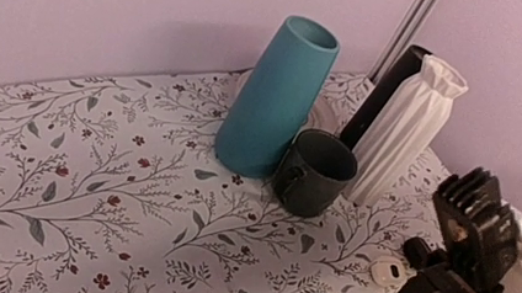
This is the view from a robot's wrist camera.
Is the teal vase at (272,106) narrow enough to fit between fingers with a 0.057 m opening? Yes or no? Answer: no
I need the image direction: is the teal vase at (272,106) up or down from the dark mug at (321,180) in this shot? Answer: up
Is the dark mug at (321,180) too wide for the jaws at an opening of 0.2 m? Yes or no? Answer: no
